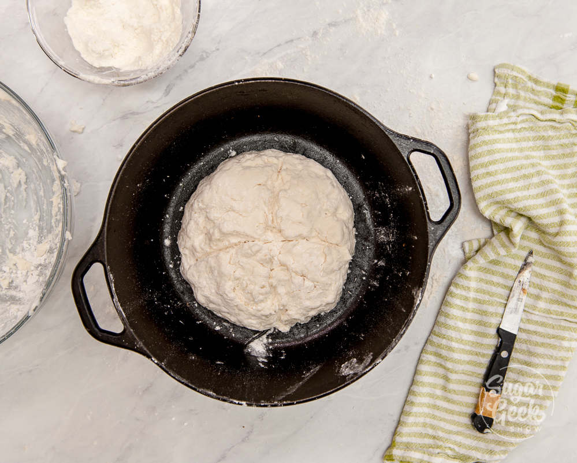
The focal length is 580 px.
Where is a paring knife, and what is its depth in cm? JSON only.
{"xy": [502, 349], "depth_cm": 64.8}
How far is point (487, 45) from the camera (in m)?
0.675
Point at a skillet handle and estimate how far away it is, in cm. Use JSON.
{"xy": [447, 179], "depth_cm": 59.2}
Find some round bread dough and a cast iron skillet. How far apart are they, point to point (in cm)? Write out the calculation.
Round bread dough: at (268, 239), depth: about 60.5 cm
Cast iron skillet: at (162, 214), depth: about 65.3 cm
Gap across the image: about 12.4 cm
Depth gap = 65.3 - 60.5 = 4.8 cm
Straight-line distance = sqrt(gap across the image^2 + depth gap^2) = sqrt(12.4^2 + 4.8^2) = 13.3 cm
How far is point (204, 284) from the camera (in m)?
0.620
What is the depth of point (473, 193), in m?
0.654
